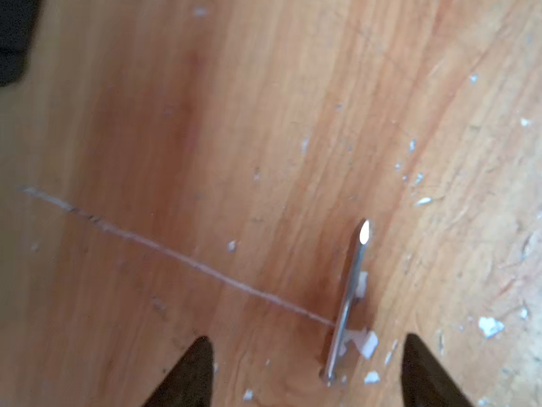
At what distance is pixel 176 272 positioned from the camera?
0.15 meters

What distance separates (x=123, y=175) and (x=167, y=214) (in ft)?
0.08

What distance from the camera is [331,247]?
116 mm

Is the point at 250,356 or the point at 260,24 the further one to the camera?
the point at 250,356

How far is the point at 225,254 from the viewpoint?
134 mm

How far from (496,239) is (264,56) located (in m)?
0.10

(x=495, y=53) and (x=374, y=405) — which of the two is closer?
(x=495, y=53)

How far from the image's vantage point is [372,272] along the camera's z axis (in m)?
0.11

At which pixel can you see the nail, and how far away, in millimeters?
(348, 301), 118 millimeters

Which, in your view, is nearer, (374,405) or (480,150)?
(480,150)

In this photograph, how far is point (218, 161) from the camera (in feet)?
0.41

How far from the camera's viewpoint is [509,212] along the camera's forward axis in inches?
3.59

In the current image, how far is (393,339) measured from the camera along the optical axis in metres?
0.12

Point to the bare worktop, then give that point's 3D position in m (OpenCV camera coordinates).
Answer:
(338,69), at (0.023, -0.042, 0.101)

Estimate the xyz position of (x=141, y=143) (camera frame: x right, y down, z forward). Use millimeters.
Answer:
(-53, -24, 137)

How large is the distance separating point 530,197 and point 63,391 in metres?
0.23

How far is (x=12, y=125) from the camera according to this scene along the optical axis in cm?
16.2

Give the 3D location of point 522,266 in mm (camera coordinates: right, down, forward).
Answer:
(80, 19, 93)

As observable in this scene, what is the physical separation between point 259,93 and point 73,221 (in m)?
0.11
